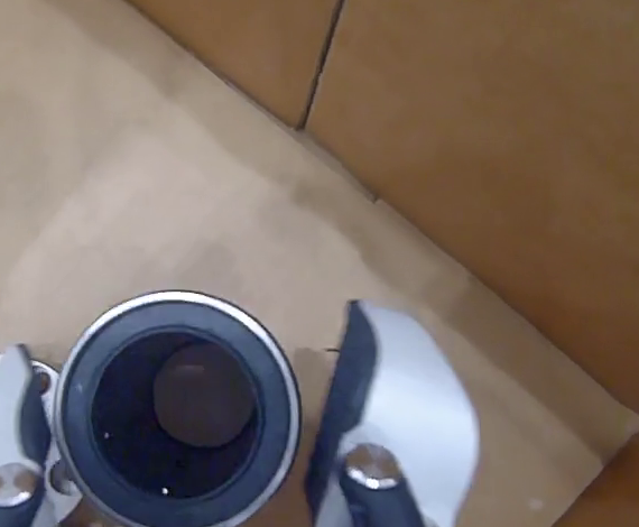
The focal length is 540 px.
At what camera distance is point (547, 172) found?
120 millimetres

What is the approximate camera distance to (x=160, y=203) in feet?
0.571

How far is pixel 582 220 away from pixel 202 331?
84 millimetres

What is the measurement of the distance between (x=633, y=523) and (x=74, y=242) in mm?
189

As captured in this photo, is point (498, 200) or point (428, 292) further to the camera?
point (428, 292)

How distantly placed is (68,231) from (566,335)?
160mm

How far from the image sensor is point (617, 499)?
0.170 m

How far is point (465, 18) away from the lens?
0.334 ft

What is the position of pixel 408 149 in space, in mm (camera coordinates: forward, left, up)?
(150, -22, 29)

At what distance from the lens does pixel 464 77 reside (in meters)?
0.114

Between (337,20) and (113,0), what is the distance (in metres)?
0.098

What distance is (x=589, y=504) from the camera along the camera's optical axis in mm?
177

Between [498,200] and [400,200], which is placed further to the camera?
[400,200]

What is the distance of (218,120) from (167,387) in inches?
3.47

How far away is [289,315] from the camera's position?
17.5 centimetres

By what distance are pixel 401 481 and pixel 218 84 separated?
142 mm

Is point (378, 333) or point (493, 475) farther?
point (493, 475)

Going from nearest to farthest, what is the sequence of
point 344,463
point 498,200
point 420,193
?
point 344,463 < point 498,200 < point 420,193

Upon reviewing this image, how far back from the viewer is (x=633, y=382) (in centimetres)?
16.8

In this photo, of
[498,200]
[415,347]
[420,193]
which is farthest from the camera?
[420,193]

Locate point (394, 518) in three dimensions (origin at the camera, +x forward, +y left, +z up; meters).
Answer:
(0.078, -0.011, -0.038)

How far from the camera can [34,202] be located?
0.553 ft

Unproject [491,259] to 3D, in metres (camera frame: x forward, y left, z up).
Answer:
(0.169, -0.049, 0.000)
